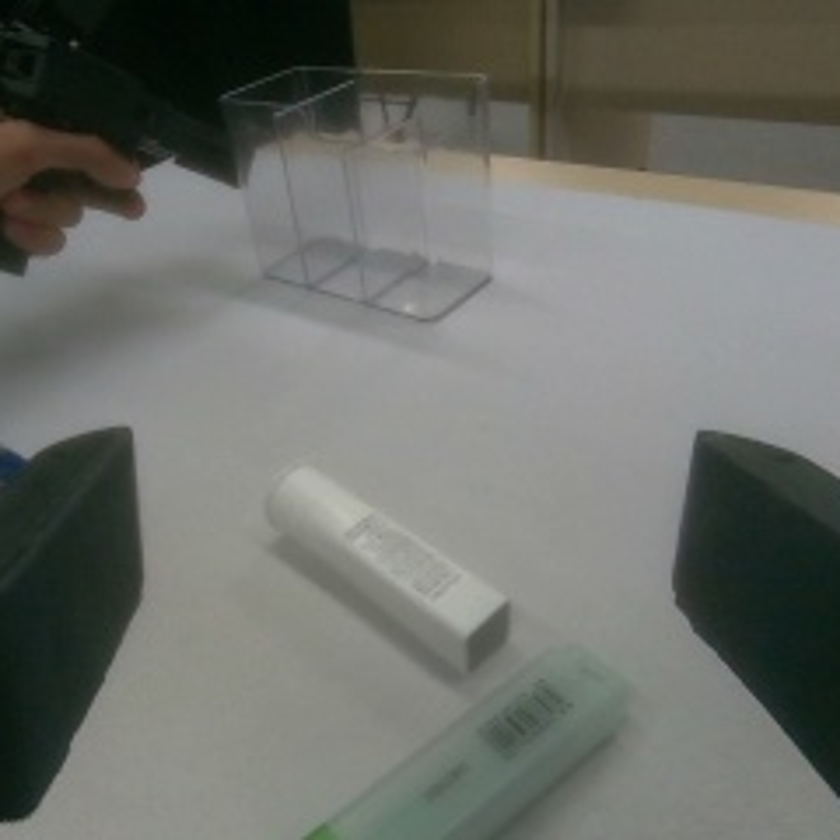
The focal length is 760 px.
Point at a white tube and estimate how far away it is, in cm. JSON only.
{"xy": [393, 565], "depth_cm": 22.4}
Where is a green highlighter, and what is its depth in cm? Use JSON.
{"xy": [474, 750], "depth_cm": 18.0}
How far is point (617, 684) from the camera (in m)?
0.191
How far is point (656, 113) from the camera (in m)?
1.610
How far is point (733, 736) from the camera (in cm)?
19.0
